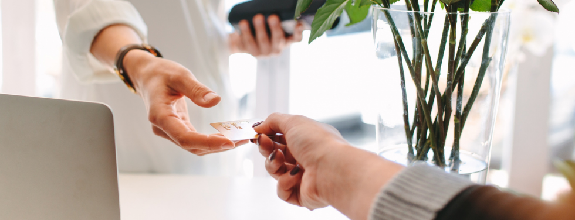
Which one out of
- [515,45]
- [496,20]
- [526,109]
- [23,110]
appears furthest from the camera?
[526,109]

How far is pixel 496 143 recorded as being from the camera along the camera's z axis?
86.3 inches

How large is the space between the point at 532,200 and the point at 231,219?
0.54 metres

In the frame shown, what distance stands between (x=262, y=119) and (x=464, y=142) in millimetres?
294

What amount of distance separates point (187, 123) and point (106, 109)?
1.05 ft

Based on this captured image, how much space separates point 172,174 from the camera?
110cm

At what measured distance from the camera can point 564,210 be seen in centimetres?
31

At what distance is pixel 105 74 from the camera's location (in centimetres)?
98

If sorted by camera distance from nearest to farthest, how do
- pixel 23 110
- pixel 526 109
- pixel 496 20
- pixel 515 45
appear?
pixel 23 110 → pixel 496 20 → pixel 515 45 → pixel 526 109

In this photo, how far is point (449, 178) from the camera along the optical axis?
376mm

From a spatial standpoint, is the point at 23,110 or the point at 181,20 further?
the point at 181,20

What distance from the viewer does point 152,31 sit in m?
1.16

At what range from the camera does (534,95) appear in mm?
2044

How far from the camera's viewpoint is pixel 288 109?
7.05 feet

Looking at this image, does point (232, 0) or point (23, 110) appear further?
point (232, 0)

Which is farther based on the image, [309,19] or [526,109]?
[526,109]

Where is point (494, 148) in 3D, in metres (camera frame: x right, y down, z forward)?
(0.97, 0.18, 2.20)

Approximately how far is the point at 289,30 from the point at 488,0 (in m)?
0.76

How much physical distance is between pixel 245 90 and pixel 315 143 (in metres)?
1.71

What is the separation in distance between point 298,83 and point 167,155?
3.71 ft

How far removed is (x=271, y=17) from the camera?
1212mm

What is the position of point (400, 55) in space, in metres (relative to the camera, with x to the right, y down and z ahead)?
(0.13, -0.06, 0.53)

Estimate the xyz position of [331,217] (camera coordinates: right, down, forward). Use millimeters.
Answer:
(78, 193, 802)
